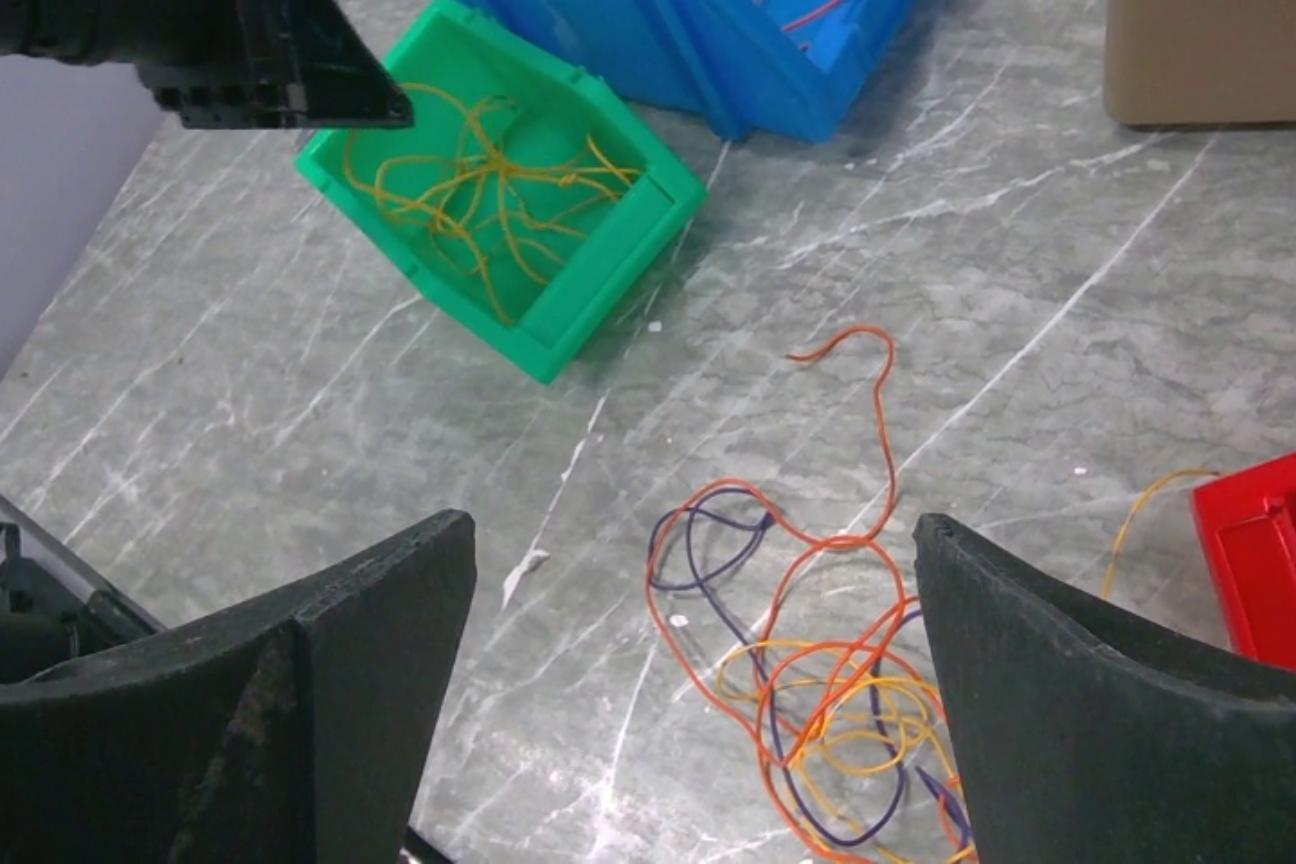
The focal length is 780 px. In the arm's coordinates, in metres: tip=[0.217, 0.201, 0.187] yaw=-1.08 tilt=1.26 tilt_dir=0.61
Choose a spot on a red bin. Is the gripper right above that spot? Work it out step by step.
Red bin: at (1257, 533)
Spot straight below the gripper: (873, 631)
Error right in the image ≈ 0.125 m
Error up in the image ≈ 0.018 m
Image right, in the arm's axes = (cos(yaw), sin(yaw)) = (cos(-1.08), sin(-1.08)) = (0.471, -0.882)
Image up, in the arm's axes = (-sin(yaw), cos(yaw)) = (0.882, 0.471)
Move = error right * image right + error up * image up = 0.125 * (0.471, -0.882) + 0.018 * (0.882, 0.471) = (0.075, -0.102) m
New position = tip + move = (0.217, 0.201) + (0.075, -0.102) = (0.292, 0.099) m
Distance to move = sqrt(0.075^2 + (-0.102)^2) = 0.127 m
Lined up (within 0.02 m)? 0.127 >= 0.02, so no
